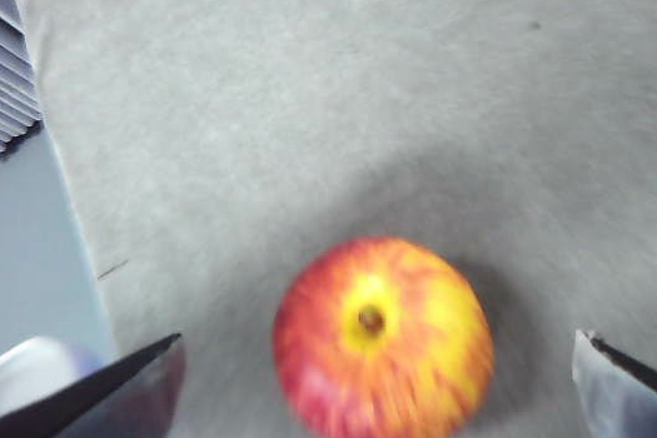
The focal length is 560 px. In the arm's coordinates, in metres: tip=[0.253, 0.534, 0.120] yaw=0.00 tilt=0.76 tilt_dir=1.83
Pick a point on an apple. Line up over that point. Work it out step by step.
Apple: pixel (383, 344)
Going straight down, the gripper lands at: (417, 371)
Gap right in the picture ≈ -0.011 m
Gap up in the picture ≈ 0.008 m
Picture right, in the arm's axes = (cos(yaw), sin(yaw)) = (cos(0.00), sin(0.00)) = (1.000, 0.000)
Picture up, in the arm's axes = (-sin(yaw), cos(yaw)) = (0.000, 1.000)
Move = gap right · picture right + gap up · picture up = -0.011 · (1.000, 0.000) + 0.008 · (0.000, 1.000) = (-0.011, 0.008) m
New position = tip + move = (0.253, 0.534) + (-0.011, 0.008) = (0.242, 0.542) m
Length of the move = √((-0.011)² + 0.008²) = 0.014 m
Lined up before the move (within 0.02 m)? 0.014 < 0.02, so yes
